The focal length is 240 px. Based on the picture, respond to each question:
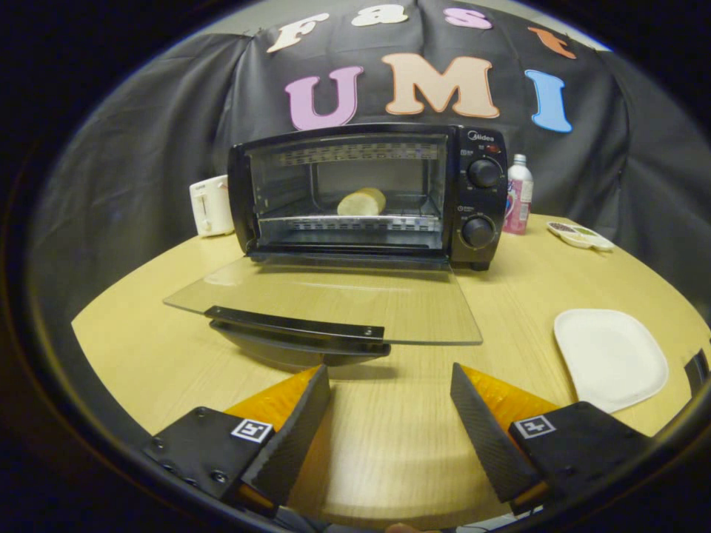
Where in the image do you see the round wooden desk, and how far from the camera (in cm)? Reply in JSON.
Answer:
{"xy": [389, 443], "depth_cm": 10.7}

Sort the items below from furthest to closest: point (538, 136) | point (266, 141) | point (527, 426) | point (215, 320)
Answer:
point (538, 136) > point (266, 141) > point (215, 320) > point (527, 426)

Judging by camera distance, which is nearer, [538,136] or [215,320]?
[215,320]

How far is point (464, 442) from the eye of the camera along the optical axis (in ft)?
0.320

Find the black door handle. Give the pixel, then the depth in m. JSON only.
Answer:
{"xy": [296, 324], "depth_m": 0.152}

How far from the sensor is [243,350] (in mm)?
189

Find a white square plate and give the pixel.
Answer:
[609,357]

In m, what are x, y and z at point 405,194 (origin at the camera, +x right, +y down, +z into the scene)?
(0.096, -0.167, 0.459)

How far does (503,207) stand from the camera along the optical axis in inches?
9.20

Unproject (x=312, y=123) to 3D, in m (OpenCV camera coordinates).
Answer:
(-0.166, -0.548, 0.676)

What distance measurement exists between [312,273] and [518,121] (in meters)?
0.791

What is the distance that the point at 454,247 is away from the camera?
0.271 m

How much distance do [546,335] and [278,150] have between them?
1.323ft

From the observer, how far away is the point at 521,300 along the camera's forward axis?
0.741 ft

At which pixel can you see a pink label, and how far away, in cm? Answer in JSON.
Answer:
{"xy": [518, 194], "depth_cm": 40.4}

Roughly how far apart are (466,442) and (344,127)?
342mm

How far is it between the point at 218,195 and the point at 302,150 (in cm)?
30.3

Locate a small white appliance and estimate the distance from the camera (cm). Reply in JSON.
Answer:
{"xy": [211, 206], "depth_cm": 49.3}

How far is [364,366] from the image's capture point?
170 mm

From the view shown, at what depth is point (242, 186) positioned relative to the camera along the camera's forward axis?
28.4cm

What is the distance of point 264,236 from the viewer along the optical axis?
0.327m

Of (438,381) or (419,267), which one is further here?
(419,267)

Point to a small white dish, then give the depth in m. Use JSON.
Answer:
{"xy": [579, 235], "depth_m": 0.380}
